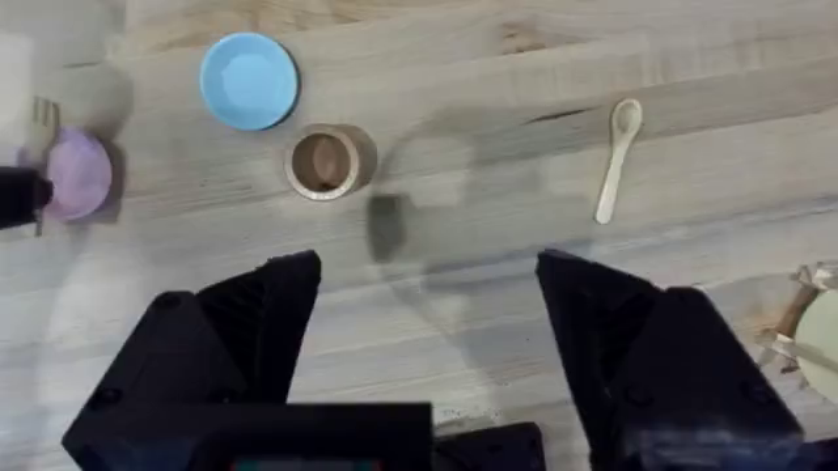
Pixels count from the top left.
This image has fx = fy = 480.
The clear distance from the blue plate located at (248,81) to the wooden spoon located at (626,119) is 268 millimeters.
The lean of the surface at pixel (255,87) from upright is 89°.
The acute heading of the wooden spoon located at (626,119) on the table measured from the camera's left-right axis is 83°.
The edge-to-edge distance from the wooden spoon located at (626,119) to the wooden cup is 198 millimeters.
